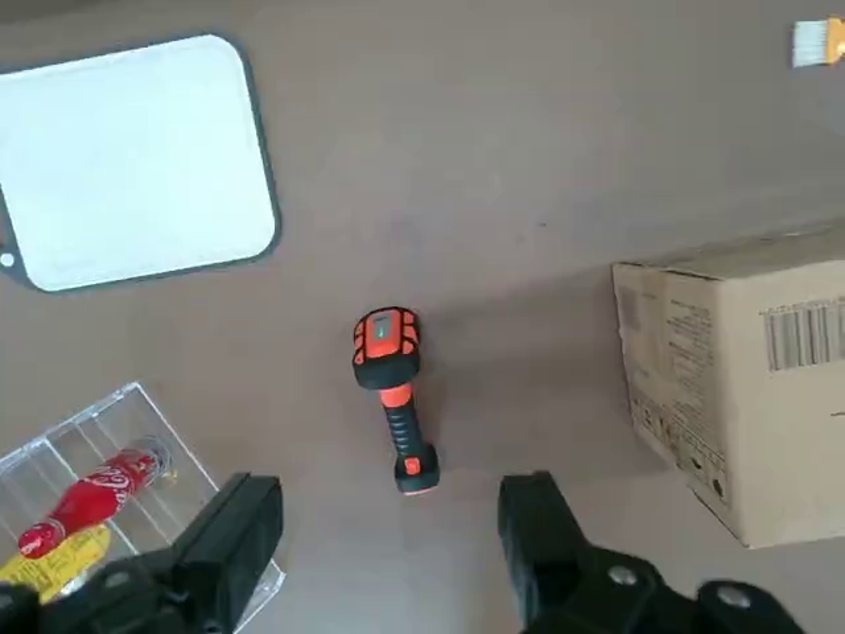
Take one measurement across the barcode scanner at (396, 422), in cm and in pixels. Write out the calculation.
Physical size: about 20.6 cm
Opposite edges: (381, 308), (406, 494)
Size in the image = sqrt((406 - 381)^2 + (494 - 308)^2) = 188 px
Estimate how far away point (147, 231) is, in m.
0.581
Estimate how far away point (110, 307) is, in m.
0.600
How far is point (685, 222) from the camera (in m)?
0.558
